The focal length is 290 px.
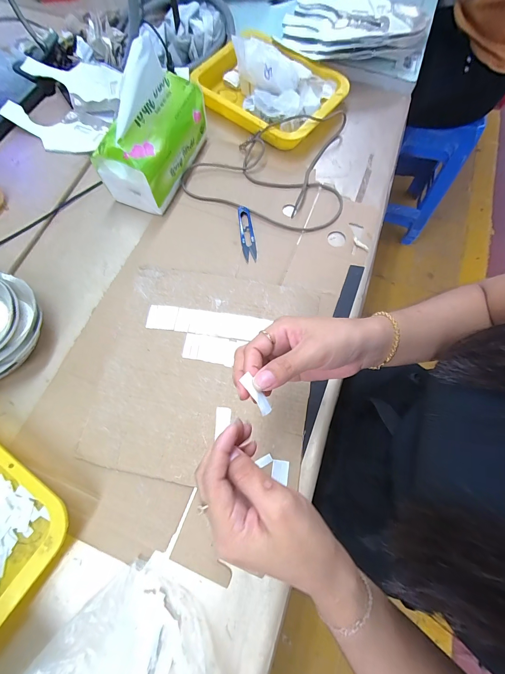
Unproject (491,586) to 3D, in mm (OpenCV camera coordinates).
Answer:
(134, 140, 165)

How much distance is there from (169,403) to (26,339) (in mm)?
209

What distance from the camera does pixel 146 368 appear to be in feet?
1.328

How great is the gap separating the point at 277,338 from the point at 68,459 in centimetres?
31.6

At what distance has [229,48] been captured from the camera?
54.4 cm

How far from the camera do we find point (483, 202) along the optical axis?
1.379m

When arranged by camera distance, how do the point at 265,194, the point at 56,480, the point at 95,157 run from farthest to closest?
the point at 265,194 > the point at 95,157 > the point at 56,480

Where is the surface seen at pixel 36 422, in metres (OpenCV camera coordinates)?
(-0.286, 0.113, 0.387)

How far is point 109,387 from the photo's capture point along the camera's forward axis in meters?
0.397

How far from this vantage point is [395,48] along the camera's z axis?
562 mm

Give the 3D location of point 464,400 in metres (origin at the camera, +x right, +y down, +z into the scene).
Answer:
(0.160, 0.048, 0.221)

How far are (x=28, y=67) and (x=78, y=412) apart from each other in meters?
0.634

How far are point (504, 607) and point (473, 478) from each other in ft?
0.213

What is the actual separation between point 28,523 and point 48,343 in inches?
8.87

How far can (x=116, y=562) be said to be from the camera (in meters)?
0.336

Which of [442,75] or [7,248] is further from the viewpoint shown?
[442,75]

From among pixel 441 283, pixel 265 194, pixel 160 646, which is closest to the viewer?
pixel 160 646

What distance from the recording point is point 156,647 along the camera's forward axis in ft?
1.016

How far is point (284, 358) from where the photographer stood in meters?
0.236

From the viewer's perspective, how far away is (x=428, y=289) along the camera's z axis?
1250mm

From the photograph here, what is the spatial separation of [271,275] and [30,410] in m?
0.385

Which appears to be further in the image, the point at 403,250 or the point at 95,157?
the point at 403,250

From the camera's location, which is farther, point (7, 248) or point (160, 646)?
point (7, 248)
